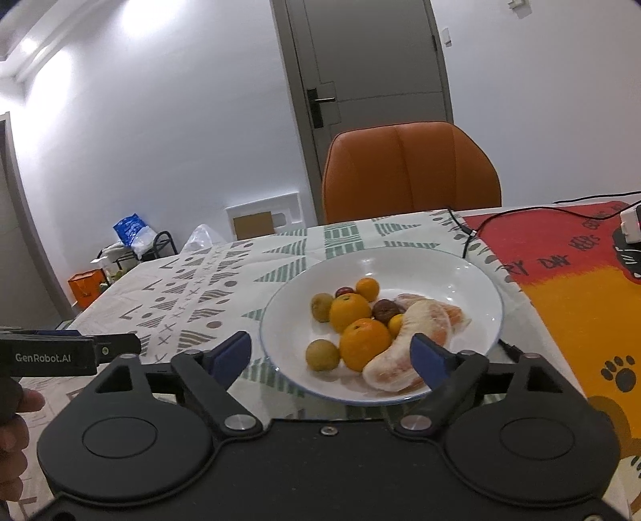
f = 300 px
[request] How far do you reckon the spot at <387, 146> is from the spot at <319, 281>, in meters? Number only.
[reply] 0.559
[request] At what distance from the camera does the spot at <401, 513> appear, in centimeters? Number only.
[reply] 3.3
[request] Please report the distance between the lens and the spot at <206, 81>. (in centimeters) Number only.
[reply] 140.0
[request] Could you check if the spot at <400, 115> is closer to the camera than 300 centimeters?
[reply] Yes
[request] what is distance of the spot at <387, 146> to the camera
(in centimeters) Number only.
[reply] 73.7
